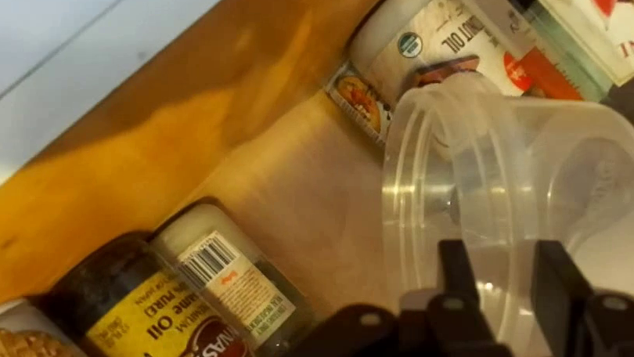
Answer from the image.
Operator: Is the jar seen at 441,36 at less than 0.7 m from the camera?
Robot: Yes
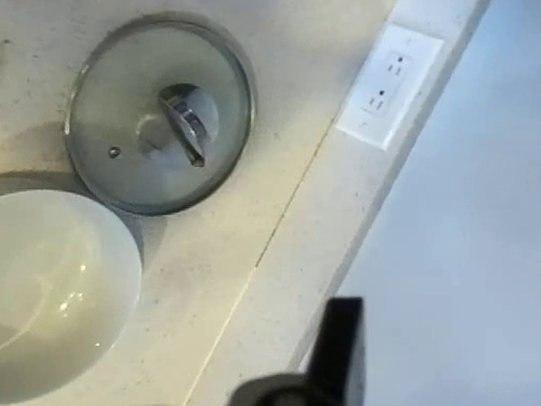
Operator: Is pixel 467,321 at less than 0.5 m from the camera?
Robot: No
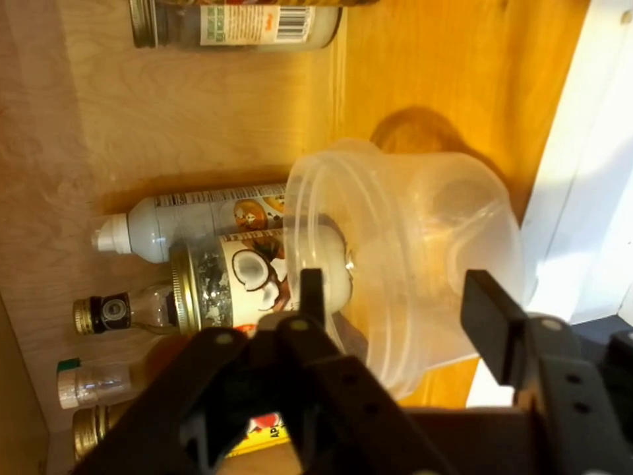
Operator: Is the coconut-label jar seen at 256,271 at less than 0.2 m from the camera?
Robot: No
